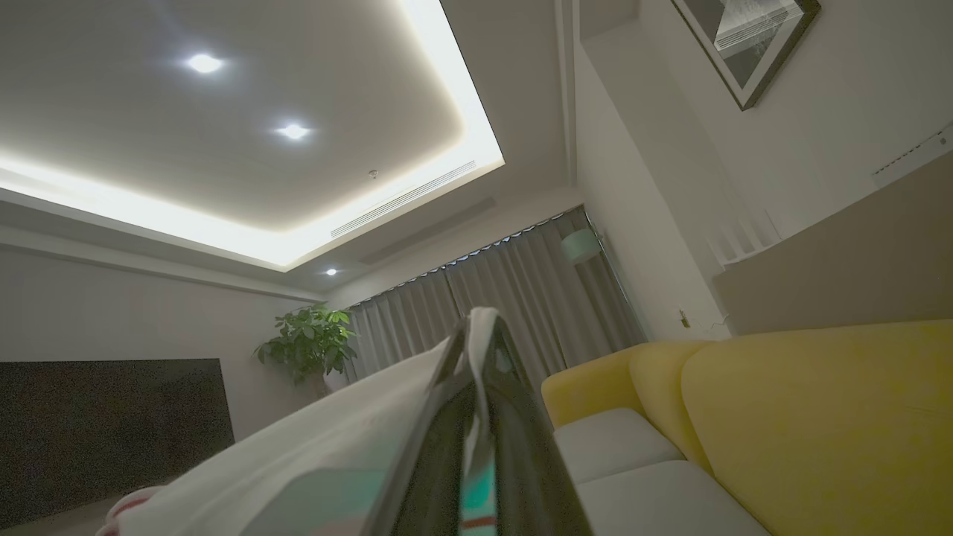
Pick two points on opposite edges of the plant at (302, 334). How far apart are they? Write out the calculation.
Actual size ≈ 58.4 cm
Edges: (296, 310), (313, 373)
Apparent size = sqrt((313 - 296)^2 + (373 - 310)^2) = 65 px
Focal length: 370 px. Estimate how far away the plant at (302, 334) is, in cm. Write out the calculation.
Depth = focal length * actual size / apparent size = 370 * 58.4 / 65 = 332.4 cm
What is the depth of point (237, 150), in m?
2.23
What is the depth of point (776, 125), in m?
1.11
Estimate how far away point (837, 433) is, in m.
0.46
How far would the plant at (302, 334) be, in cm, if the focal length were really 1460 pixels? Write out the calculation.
Depth = focal length * actual size / apparent size = 1460 * 58.4 / 65 = 1311.8 cm
